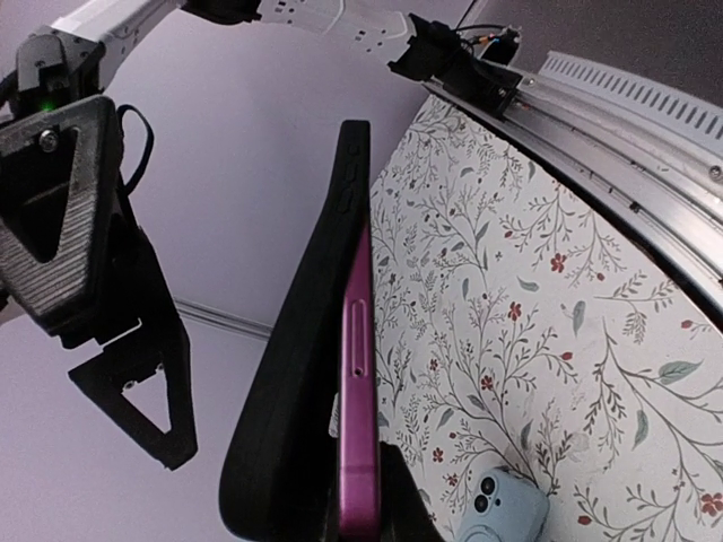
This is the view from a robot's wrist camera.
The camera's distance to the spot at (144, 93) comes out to 626mm.
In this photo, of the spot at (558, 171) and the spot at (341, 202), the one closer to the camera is the spot at (341, 202).
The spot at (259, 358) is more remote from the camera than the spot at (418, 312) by 467mm.
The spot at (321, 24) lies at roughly 385mm from the camera.
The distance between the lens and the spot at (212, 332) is 937mm.
